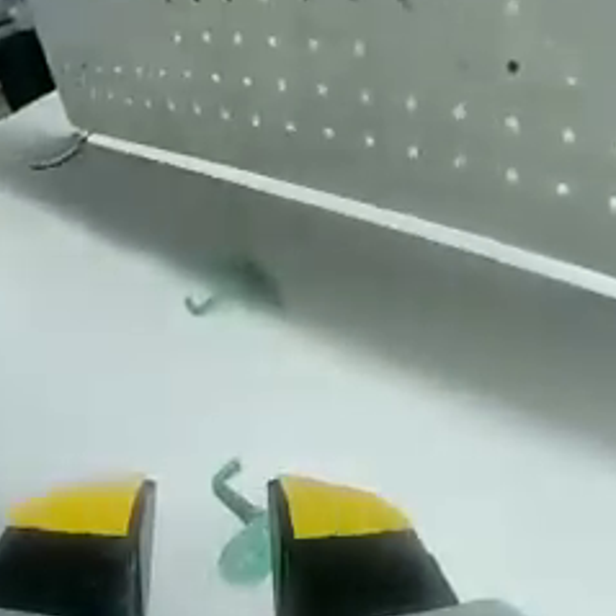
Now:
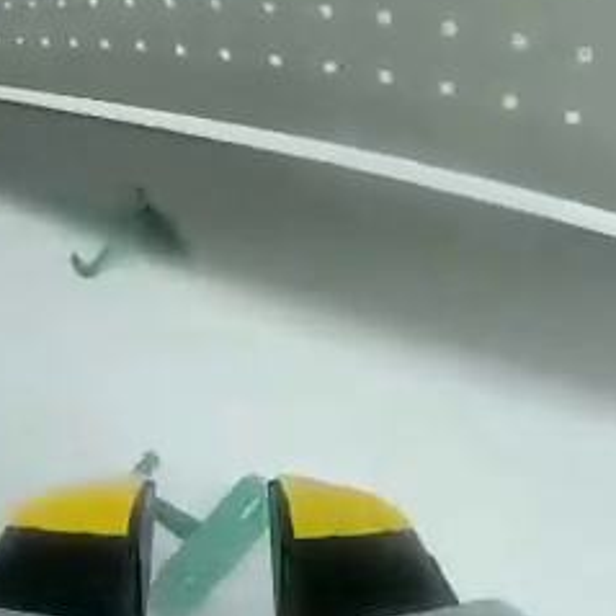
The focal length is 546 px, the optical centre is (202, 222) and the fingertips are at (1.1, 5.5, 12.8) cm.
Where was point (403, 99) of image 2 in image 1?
[472, 182]
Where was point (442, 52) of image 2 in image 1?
[506, 143]
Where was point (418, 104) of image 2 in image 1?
[485, 186]
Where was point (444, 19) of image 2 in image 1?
[508, 114]
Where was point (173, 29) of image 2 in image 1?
[285, 108]
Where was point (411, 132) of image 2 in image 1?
[477, 208]
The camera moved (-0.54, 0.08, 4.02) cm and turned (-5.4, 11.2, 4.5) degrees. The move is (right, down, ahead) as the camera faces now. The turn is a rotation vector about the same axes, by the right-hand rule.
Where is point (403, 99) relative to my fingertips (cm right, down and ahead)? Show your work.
In image 1: (472, 182)
Lens distortion: too large to triangulate
Depth by eye ≈ 20.7 cm
Right of the camera ≈ 8.1 cm
Down from the camera ≈ -5.0 cm
From the fingertips = (right, down, depth) − fingertips = (8.1, -5.0, 20.7) − (1.1, 5.5, 12.8) = (7.0, -10.5, 7.9) cm
Is that point where the fingertips would close? no
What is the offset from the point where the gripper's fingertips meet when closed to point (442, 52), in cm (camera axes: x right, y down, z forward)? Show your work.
In image 1: (506, 143)
Lens distortion: too large to triangulate
Depth by eye ≈ 18.4 cm
Right of the camera ≈ 9.0 cm
Down from the camera ≈ -6.4 cm
From the fingertips = (right, down, depth) − fingertips = (9.0, -6.4, 18.4) − (1.1, 5.5, 12.8) = (7.9, -11.9, 5.6) cm
Is that point where the fingertips would close? no
